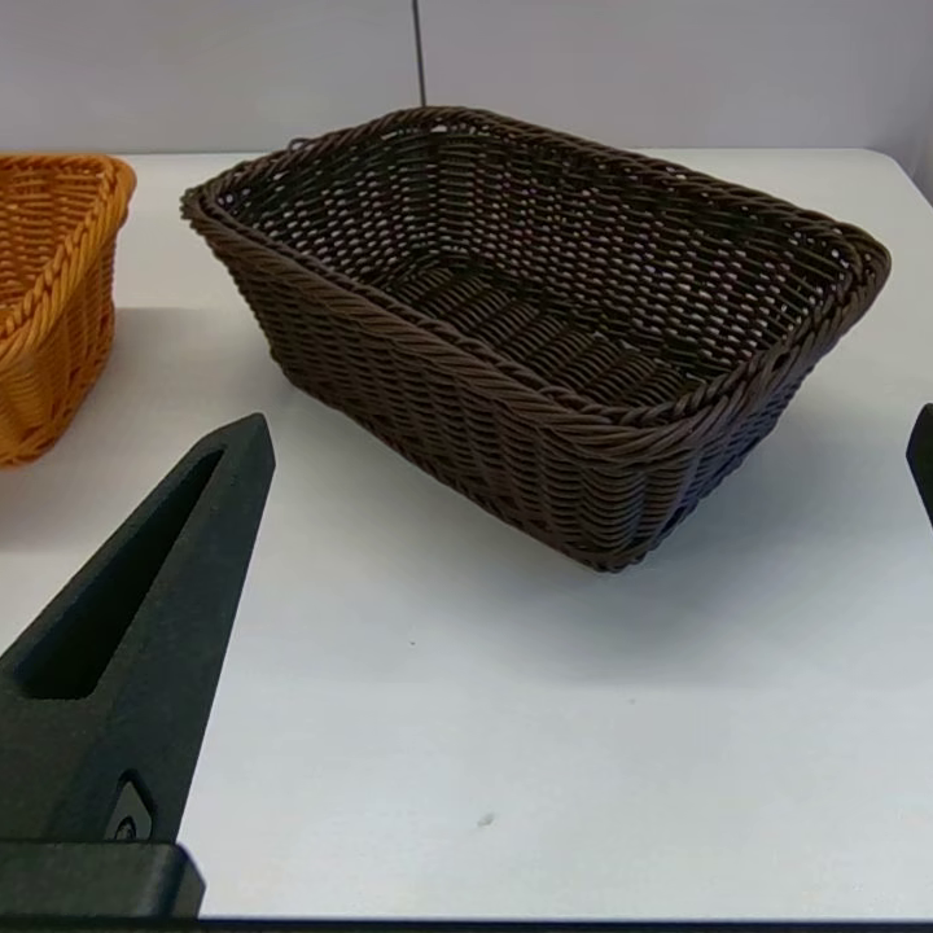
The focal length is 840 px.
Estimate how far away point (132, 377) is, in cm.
52.5
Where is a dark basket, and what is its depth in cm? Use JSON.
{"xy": [608, 538], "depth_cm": 37.1}
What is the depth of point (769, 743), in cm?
32.9
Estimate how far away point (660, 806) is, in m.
0.31
